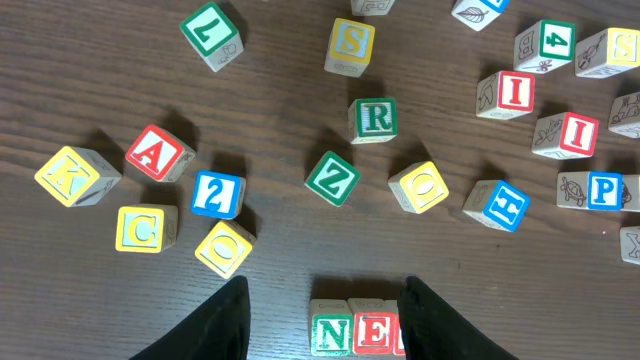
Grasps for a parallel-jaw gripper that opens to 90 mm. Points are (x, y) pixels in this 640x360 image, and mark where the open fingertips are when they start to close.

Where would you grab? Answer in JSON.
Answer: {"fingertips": [[62, 139], [114, 214]]}

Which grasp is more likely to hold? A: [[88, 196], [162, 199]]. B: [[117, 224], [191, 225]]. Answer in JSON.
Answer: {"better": "B", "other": "finger_hits_object"}

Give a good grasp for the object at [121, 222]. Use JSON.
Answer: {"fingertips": [[154, 261], [160, 188]]}

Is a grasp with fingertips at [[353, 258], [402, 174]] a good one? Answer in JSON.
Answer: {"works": false, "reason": "finger_hits_object"}

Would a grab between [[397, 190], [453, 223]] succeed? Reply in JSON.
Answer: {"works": false, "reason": "finger_hits_object"}

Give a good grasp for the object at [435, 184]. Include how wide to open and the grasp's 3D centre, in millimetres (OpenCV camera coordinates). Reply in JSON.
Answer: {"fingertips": [[385, 226], [439, 149]], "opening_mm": 77, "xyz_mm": [72, 6, 261]}

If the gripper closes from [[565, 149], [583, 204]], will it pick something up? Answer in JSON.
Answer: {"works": false, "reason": "finger_hits_object"}

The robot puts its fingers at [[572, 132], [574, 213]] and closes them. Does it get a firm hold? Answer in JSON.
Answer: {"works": false, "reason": "blocked"}

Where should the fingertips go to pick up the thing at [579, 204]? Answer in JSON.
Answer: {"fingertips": [[582, 216], [585, 166]]}

